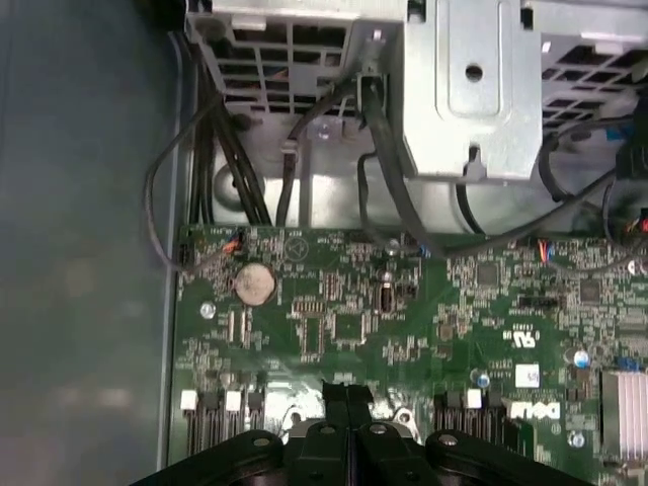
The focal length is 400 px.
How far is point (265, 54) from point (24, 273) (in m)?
0.118

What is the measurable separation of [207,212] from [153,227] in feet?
0.187

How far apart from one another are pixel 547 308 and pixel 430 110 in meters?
0.139

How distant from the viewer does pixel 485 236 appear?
21.6cm

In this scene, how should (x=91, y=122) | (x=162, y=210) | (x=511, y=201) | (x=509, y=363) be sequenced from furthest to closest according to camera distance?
(x=511, y=201), (x=509, y=363), (x=162, y=210), (x=91, y=122)

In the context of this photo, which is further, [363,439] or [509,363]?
[509,363]

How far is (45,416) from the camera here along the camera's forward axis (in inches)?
4.14

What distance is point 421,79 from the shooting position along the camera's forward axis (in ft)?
0.440

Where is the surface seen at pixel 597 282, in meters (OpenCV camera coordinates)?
(0.151, 0.019, 0.218)

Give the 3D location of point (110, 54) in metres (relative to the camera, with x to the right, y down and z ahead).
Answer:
(-0.072, -0.066, 0.135)

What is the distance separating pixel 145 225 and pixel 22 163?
0.244 ft

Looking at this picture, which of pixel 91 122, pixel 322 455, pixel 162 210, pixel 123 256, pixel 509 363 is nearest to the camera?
pixel 322 455

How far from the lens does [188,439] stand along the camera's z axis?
0.646 ft

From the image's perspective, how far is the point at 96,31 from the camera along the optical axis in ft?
0.415

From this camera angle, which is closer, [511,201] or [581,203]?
[581,203]

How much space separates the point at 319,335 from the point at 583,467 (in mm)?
158

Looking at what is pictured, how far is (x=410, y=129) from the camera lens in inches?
5.22

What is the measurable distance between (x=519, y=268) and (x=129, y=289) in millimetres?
193

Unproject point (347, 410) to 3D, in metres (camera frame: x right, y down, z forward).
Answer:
(0.008, 0.054, 0.133)

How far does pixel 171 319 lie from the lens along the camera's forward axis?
20.3 centimetres

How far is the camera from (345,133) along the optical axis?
22.9 centimetres

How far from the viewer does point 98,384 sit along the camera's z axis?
0.436ft

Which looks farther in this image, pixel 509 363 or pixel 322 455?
pixel 509 363
